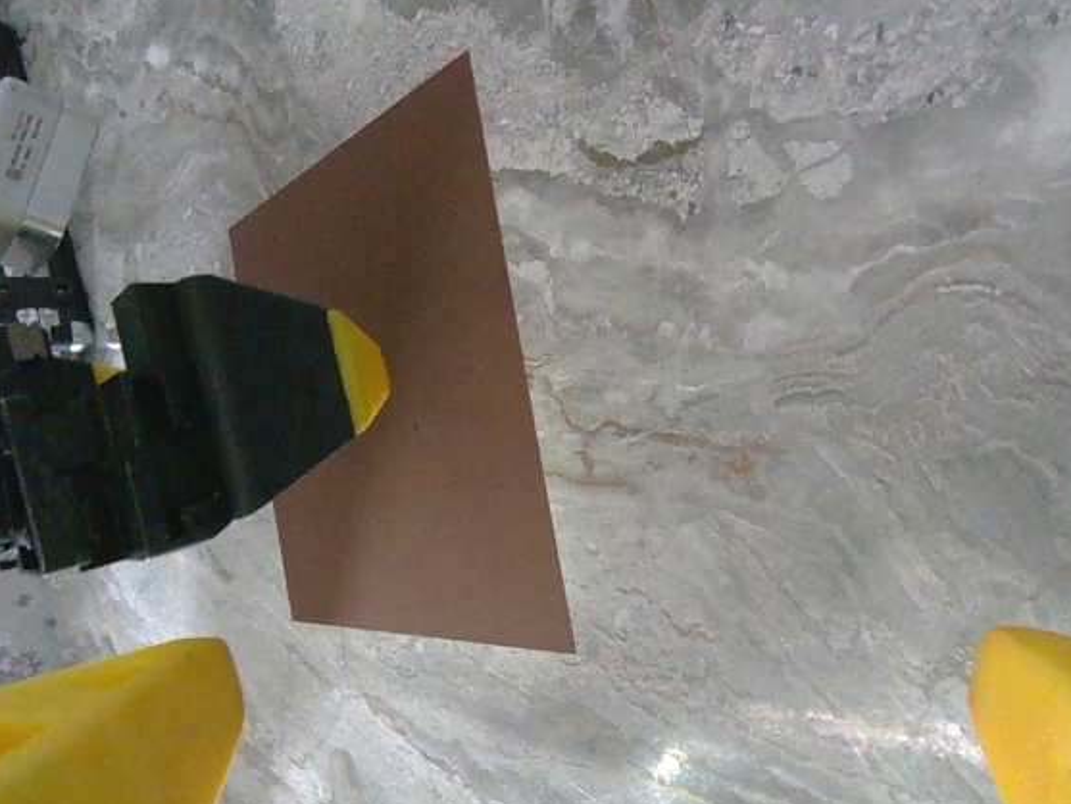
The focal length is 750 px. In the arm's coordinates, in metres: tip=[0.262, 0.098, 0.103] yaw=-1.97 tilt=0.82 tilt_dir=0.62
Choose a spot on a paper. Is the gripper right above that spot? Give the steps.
Paper: pixel (433, 424)
Going straight down, the gripper lands at: (889, 529)
Offset right in the image ~ -0.160 m
Offset up in the image ~ 0.015 m
Image right, in the arm's axes = (cos(yaw), sin(yaw)) = (cos(-1.97), sin(-1.97)) = (-0.389, -0.921)
Image up, in the arm's axes = (-sin(yaw), cos(yaw)) = (0.921, -0.389)
Move = offset right * image right + offset up * image up = -0.160 * (-0.389, -0.921) + 0.015 * (0.921, -0.389) = (0.076, 0.142) m
New position = tip + move = (0.262, 0.098) + (0.076, 0.142) = (0.338, 0.240) m
Distance to move = sqrt(0.076**2 + 0.142**2) = 0.161 m
Lined up (within 0.02 m)? 0.161 >= 0.02, so no
